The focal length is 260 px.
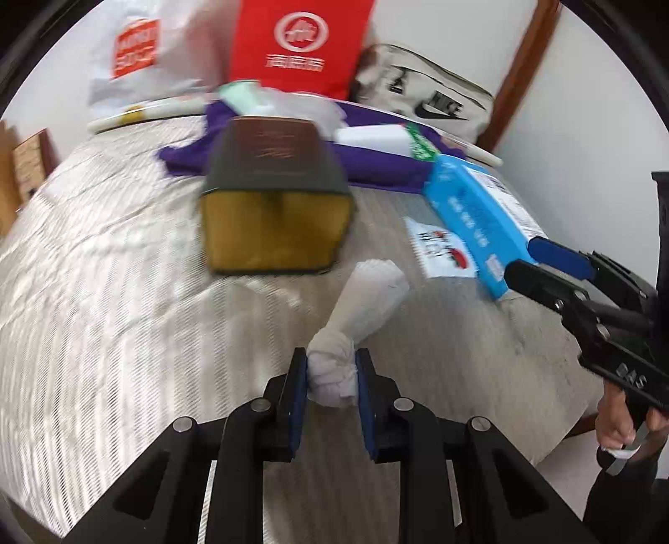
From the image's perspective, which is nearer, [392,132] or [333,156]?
[333,156]

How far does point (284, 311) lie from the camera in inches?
5.74

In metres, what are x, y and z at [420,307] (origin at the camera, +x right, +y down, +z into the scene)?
(0.062, 0.012, 0.171)

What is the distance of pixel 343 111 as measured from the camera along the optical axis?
0.343m

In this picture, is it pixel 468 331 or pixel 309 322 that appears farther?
pixel 468 331

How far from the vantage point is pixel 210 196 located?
10.3 cm

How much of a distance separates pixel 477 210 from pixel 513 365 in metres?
0.139

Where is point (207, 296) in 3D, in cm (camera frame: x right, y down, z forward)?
(-7.2, 0.4, 13.8)

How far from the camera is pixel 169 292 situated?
0.434 ft

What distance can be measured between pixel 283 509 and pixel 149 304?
132 millimetres

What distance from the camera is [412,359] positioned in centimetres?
14.7

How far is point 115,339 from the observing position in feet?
0.349

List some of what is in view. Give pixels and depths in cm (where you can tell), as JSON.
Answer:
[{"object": "dark box", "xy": [276, 196], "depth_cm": 11.2}, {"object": "rolled white sock", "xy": [360, 310], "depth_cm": 12.5}, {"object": "striped bed", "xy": [105, 272]}]

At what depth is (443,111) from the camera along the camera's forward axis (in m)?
0.402

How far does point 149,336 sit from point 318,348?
0.310ft

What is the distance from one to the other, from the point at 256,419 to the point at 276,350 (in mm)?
64

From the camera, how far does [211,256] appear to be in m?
0.135

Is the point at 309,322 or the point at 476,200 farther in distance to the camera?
the point at 476,200
